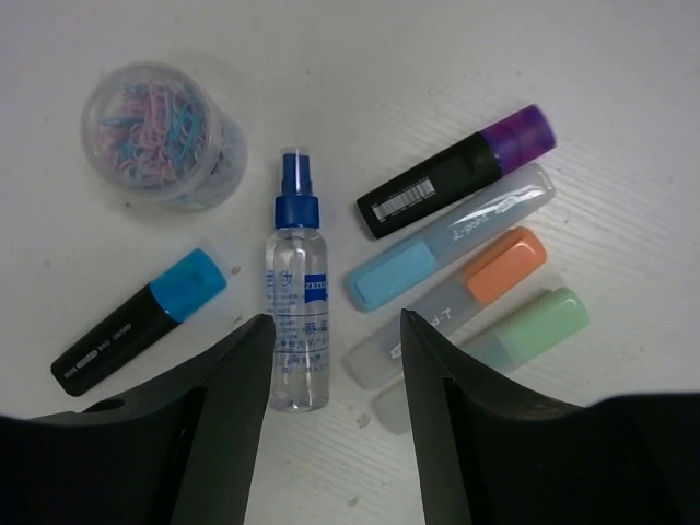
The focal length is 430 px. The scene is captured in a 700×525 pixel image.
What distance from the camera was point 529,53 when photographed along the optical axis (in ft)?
0.762

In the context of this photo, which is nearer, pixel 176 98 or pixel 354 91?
pixel 176 98

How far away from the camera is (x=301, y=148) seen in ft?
0.770

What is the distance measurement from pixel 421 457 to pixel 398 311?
13.0 cm

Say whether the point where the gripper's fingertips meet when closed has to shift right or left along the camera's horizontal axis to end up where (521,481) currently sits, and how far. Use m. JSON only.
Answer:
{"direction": "right", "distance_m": 0.026}

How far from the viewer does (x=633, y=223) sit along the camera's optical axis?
0.764 feet

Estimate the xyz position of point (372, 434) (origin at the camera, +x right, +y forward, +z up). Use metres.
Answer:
(0.011, 0.237, -0.093)

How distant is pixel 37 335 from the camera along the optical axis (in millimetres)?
240

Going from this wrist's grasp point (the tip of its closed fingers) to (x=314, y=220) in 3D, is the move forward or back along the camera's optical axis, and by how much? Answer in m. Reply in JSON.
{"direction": "forward", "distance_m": 0.068}

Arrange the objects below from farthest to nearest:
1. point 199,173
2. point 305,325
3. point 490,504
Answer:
point 305,325 → point 199,173 → point 490,504

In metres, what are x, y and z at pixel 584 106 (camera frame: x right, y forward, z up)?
(0.126, 0.232, 0.086)

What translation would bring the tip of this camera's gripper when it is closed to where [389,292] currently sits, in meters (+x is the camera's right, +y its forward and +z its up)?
(0.025, 0.073, 0.005)

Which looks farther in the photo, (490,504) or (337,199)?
(337,199)

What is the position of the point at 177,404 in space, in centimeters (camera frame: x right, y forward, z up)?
(-3.0, 7.4, -2.4)

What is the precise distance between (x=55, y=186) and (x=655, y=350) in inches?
13.52

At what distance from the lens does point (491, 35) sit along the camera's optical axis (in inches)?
9.15

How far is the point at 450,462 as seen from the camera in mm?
75

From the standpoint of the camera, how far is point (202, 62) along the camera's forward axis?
235 mm

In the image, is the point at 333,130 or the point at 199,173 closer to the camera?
the point at 199,173

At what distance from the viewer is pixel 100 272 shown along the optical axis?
0.238 meters

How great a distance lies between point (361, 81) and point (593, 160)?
0.436 feet

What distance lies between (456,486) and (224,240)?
19.4 centimetres

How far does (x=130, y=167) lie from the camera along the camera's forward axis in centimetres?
19.0

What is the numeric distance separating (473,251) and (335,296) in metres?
0.078

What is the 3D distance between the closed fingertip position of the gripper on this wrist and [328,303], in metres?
0.076

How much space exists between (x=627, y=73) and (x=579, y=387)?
6.80 inches

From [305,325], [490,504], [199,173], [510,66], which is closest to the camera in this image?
[490,504]
